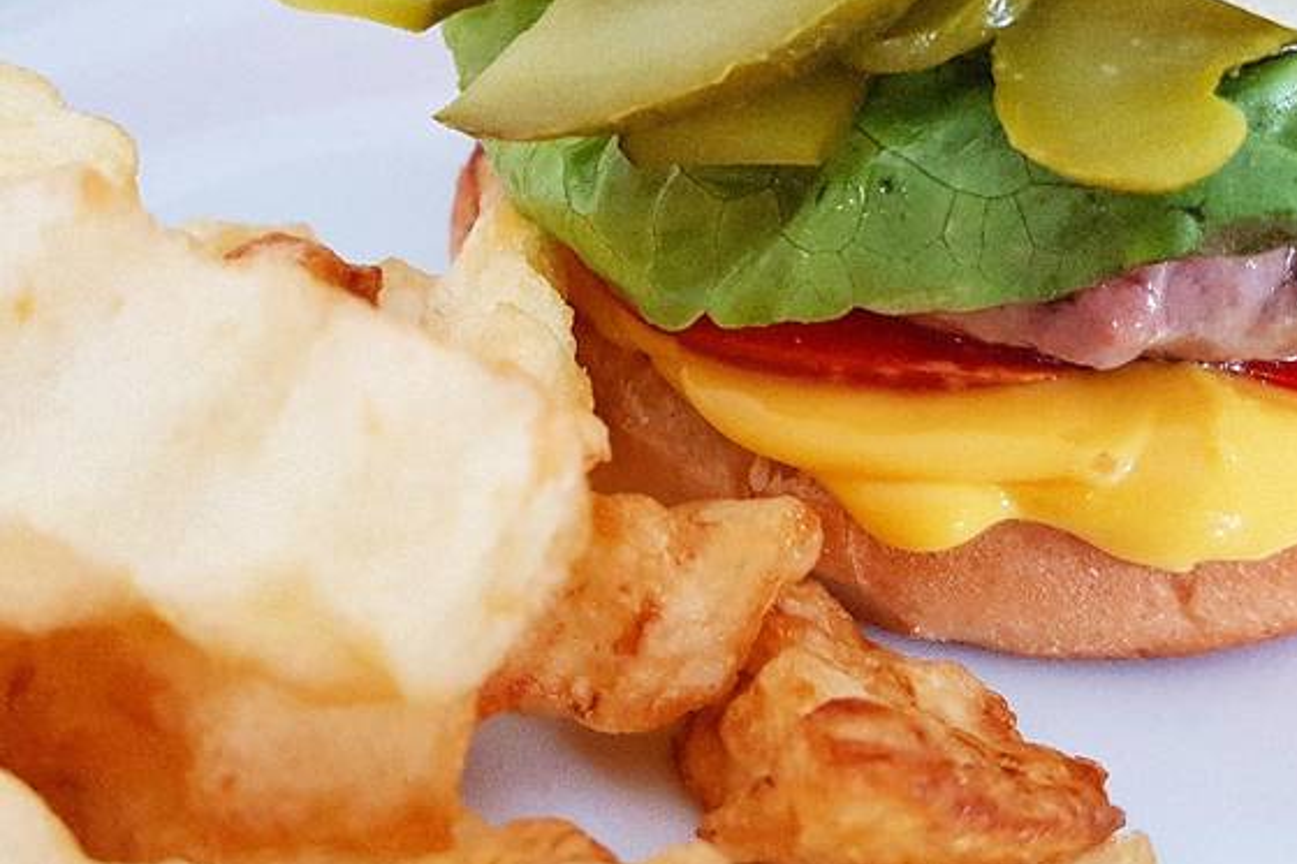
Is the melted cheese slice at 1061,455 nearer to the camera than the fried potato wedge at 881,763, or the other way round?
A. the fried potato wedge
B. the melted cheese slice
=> A.
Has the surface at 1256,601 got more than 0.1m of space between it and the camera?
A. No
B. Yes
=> B.
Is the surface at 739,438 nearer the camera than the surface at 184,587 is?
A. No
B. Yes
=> A.
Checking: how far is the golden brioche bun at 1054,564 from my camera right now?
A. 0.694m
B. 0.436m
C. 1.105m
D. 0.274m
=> D.
